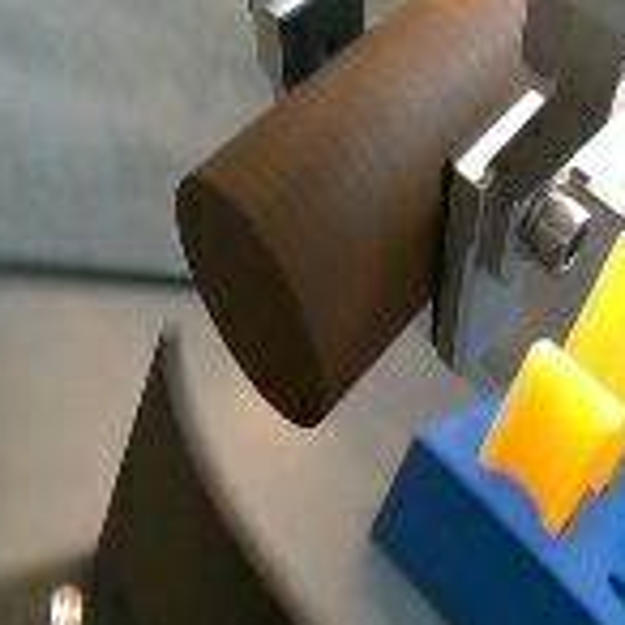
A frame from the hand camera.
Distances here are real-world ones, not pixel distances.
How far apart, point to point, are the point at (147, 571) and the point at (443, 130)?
About 15.2 cm, straight-line.
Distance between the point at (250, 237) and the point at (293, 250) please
I'd say 0.7 cm.
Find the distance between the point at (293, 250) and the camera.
That's 10.6 cm.
